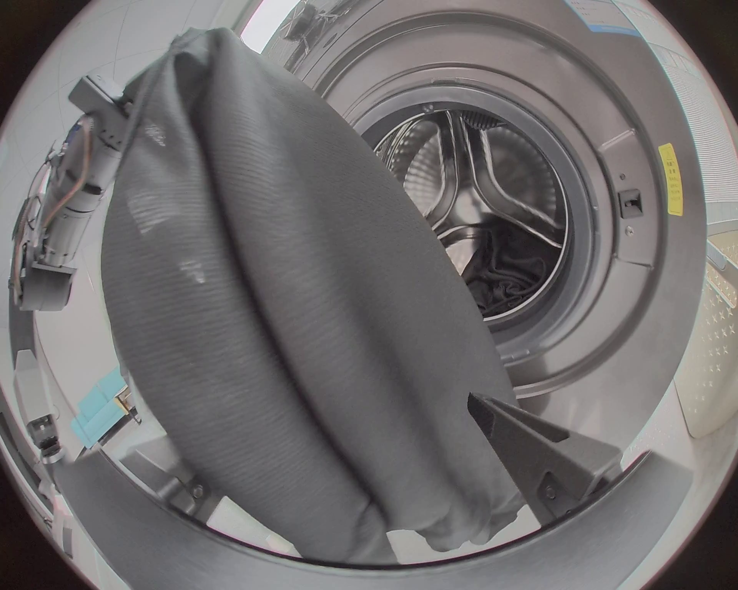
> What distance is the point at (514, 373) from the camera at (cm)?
21.1cm
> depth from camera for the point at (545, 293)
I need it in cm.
19.4cm
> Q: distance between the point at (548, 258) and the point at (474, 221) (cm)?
23.0cm
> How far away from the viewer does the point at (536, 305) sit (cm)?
20.0cm
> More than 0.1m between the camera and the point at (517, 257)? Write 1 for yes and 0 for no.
1
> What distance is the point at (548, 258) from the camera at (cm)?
20.5cm
